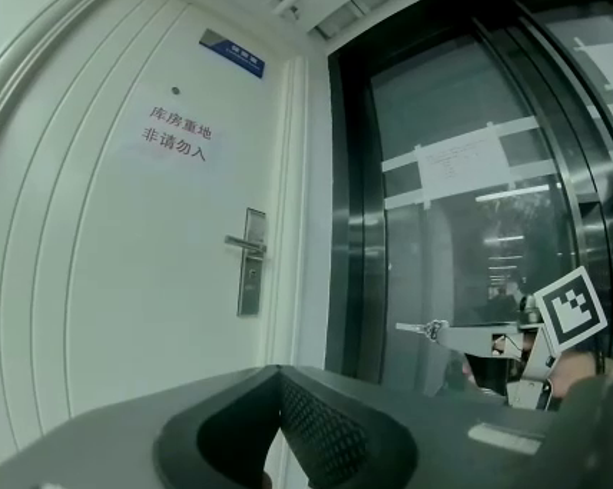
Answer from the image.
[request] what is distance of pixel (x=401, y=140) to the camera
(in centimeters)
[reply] Roughly 87.6 cm.
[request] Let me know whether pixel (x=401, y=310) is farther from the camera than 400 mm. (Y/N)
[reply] Y
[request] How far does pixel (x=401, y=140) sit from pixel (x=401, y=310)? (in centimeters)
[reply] Best guess: 70.6 cm.
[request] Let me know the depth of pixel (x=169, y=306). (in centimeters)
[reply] Around 44.1 cm.
